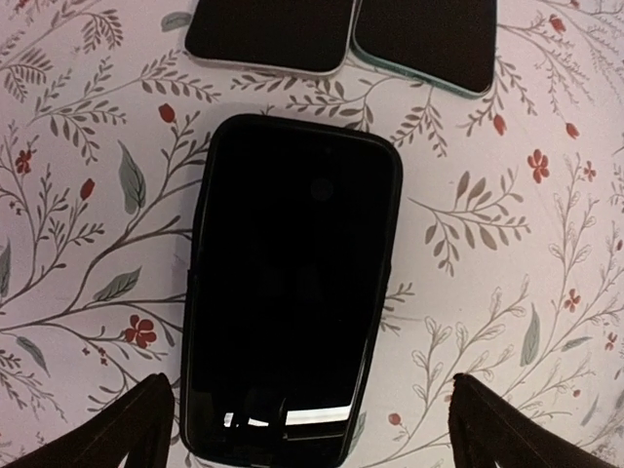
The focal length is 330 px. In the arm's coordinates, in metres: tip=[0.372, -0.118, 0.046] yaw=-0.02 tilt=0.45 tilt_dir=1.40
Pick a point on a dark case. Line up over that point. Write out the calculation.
Dark case: at (274, 448)
Where the gripper would land: (304, 360)
Gap right in the image ≈ -0.013 m
Gap up in the image ≈ -0.046 m
Image right, in the arm's axes = (cos(yaw), sin(yaw)) = (cos(-0.02), sin(-0.02)) = (1.000, -0.020)
Image up, in the arm's axes = (-sin(yaw), cos(yaw)) = (0.020, 1.000)
Move = gap right × image right + gap up × image up = -0.013 × (1.000, -0.020) + (-0.046) × (0.020, 1.000) = (-0.014, -0.046) m
New position = tip + move = (0.372, -0.118) + (-0.014, -0.046) = (0.358, -0.164) m
Length of the move = √((-0.014)² + (-0.046)²) = 0.048 m
Lined up before the move (within 0.02 m)? 0.048 ≥ 0.02, so no
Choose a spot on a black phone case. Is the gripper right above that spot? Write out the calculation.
Black phone case: at (246, 119)
Where the gripper would land: (304, 360)
Gap right in the image ≈ -0.022 m
Gap up in the image ≈ 0.094 m
Image right, in the arm's axes = (cos(yaw), sin(yaw)) = (cos(-0.02), sin(-0.02)) = (1.000, -0.020)
Image up, in the arm's axes = (-sin(yaw), cos(yaw)) = (0.020, 1.000)
Move = gap right × image right + gap up × image up = -0.022 × (1.000, -0.020) + 0.094 × (0.020, 1.000) = (-0.020, 0.094) m
New position = tip + move = (0.372, -0.118) + (-0.020, 0.094) = (0.352, -0.024) m
Length of the move = √((-0.020)² + 0.094²) = 0.096 m
Lined up (within 0.02 m)? 0.096 ≥ 0.02, so no
